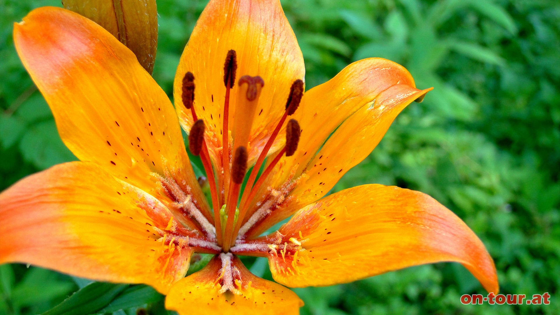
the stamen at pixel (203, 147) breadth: 0.004 m.
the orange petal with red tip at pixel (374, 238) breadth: 0.021 m.
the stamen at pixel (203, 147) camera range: 0.181 m.
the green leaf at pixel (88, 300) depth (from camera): 0.156 m.
